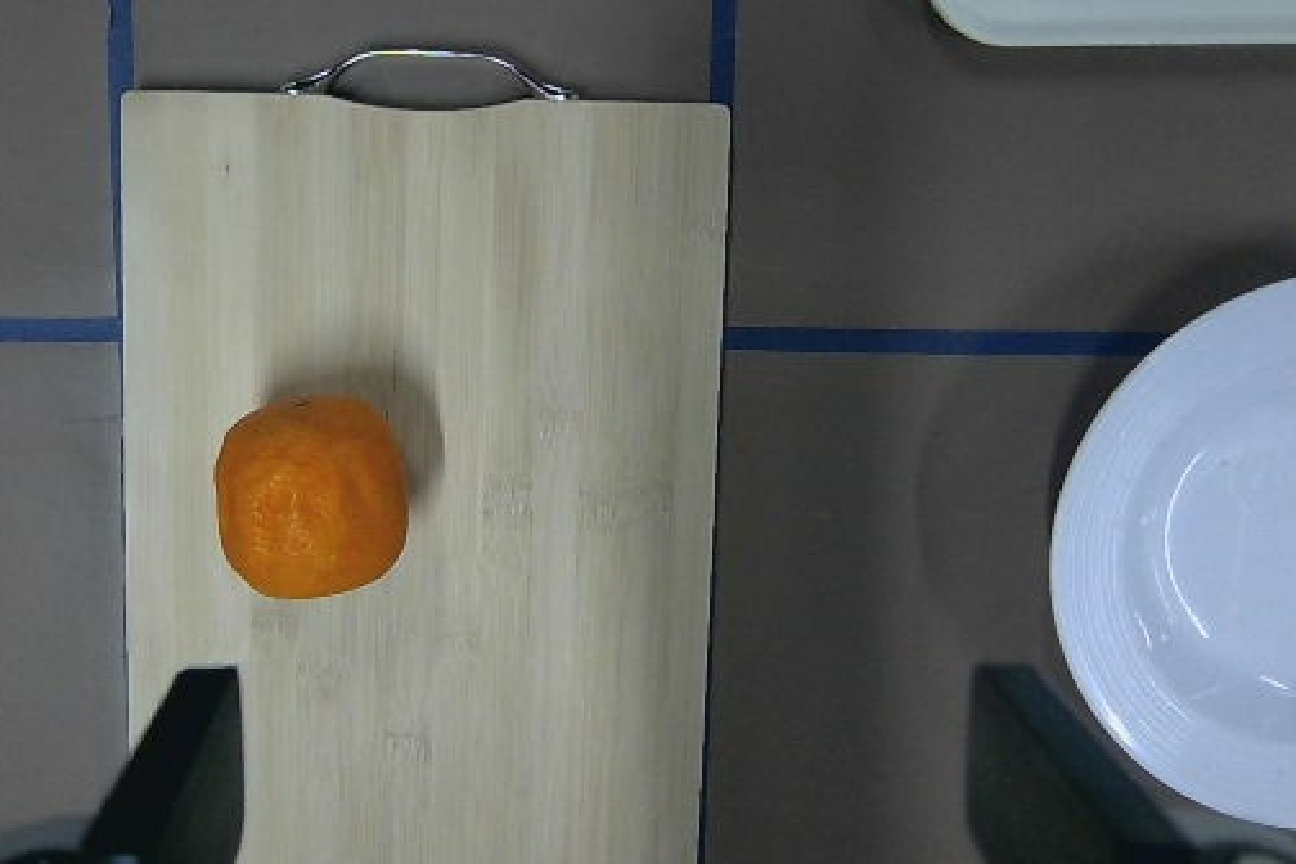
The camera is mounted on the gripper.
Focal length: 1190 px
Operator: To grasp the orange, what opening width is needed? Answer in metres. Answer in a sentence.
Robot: For the orange, the width is 0.069 m.
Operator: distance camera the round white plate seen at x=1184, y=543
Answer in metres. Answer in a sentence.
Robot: The depth at the round white plate seen at x=1184, y=543 is 0.474 m.
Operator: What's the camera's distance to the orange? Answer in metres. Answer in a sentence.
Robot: From where the picture was taken, the orange is about 0.421 m away.
